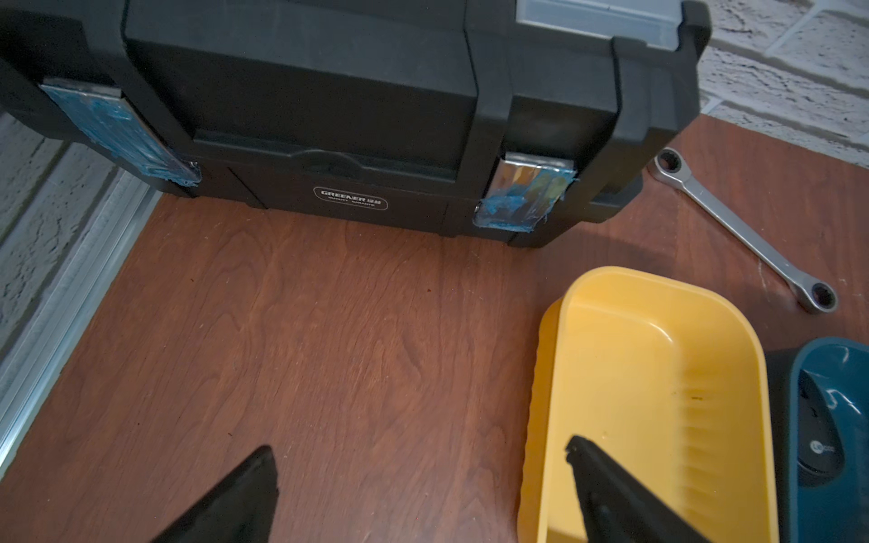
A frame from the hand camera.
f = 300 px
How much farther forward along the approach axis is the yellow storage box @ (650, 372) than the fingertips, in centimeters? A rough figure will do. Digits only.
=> 16
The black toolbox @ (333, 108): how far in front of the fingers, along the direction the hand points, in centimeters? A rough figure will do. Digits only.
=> 12
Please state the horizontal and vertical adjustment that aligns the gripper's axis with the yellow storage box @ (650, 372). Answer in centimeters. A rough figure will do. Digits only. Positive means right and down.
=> [+21, +12]
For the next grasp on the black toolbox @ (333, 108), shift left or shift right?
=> left
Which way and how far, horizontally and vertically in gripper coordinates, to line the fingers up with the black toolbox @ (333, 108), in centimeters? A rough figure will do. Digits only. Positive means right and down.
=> [-5, -9]
